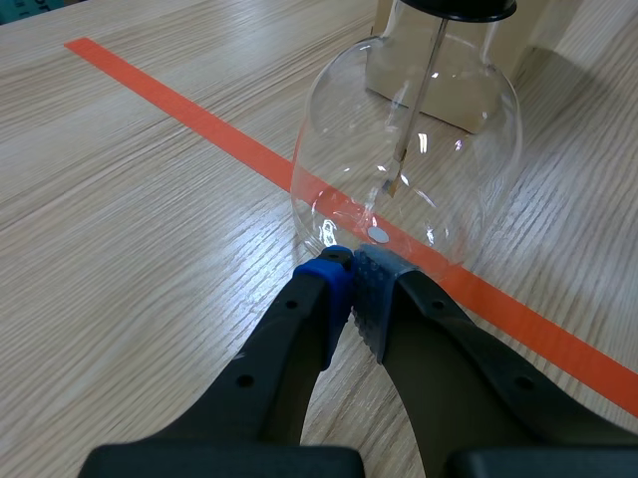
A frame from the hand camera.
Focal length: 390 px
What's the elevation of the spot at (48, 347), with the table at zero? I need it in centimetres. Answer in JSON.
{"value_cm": 0.0}
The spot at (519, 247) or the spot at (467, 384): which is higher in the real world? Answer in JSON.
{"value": "spot at (467, 384)"}
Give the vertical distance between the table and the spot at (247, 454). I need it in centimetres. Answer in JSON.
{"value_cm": 10.5}
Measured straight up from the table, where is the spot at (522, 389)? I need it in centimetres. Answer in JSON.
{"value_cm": 8.8}
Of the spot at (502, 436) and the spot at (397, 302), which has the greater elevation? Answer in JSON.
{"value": "spot at (502, 436)"}
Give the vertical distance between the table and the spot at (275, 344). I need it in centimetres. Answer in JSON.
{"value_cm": 7.6}
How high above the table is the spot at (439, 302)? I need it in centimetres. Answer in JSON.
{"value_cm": 6.9}
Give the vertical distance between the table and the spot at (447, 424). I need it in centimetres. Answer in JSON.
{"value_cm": 6.3}
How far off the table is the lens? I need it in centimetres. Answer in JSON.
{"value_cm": 16.1}
